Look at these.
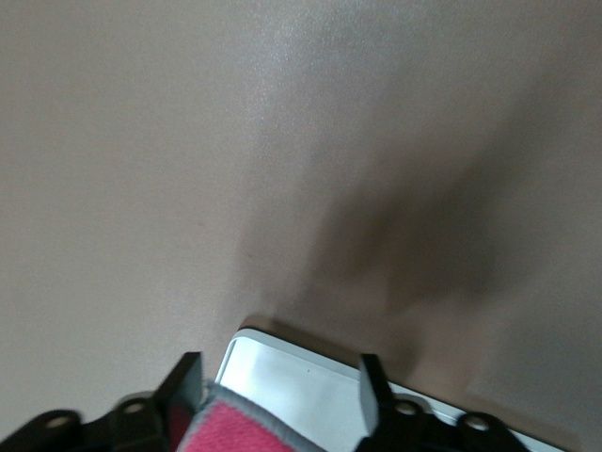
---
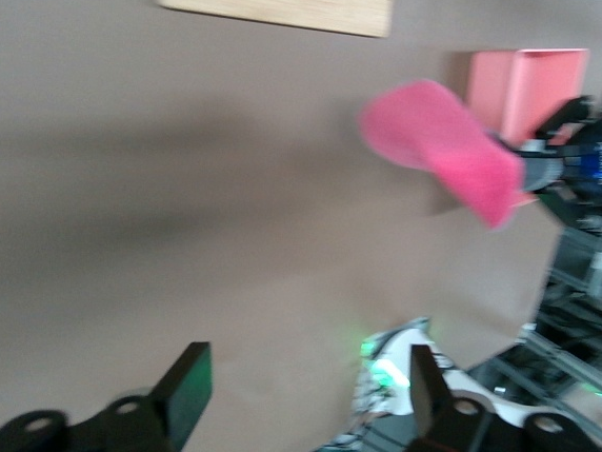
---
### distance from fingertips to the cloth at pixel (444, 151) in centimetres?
About 26.4 cm.

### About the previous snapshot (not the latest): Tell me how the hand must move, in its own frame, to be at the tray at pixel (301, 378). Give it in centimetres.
Right 0.9 cm, down 3.4 cm, forward 5.8 cm.

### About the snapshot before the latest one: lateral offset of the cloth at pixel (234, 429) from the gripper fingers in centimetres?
Left 1.5 cm.

